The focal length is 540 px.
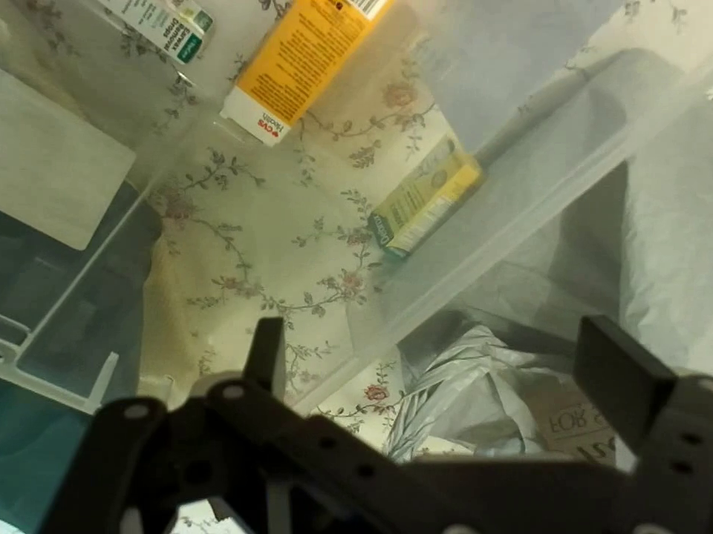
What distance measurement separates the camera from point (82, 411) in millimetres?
273

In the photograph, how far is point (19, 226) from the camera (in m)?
0.253

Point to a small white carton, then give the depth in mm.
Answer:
[157, 26], 351 mm

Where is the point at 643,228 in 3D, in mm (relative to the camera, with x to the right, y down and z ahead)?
(152, -20, 297)

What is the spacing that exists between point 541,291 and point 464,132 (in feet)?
0.567

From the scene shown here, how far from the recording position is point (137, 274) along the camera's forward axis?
412mm

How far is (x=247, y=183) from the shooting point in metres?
0.464

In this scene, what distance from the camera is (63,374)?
0.244 metres

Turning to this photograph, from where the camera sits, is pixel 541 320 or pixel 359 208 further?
pixel 359 208

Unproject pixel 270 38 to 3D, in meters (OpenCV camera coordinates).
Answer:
(-0.058, -0.153, 0.364)

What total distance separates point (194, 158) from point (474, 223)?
23.2 cm

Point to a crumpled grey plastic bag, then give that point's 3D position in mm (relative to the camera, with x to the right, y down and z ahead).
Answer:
(477, 394), at (86, 91, 393)

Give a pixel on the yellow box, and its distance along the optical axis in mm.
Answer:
[306, 67], 376 mm

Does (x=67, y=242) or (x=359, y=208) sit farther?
(x=359, y=208)

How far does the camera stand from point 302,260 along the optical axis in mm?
516

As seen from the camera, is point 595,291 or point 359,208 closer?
point 595,291

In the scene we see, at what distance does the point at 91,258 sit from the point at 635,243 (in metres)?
0.283

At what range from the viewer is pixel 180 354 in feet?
1.761

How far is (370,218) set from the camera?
1.646 feet

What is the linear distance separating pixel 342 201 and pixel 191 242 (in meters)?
0.142
